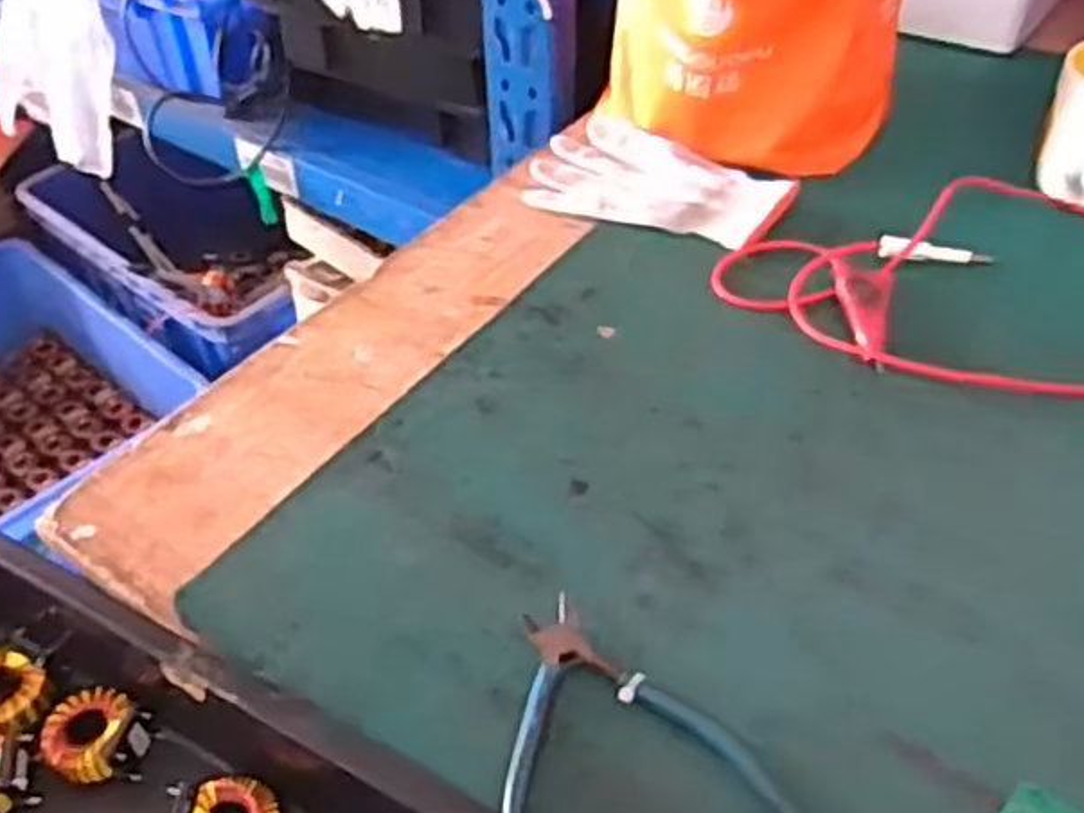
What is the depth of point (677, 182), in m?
0.79
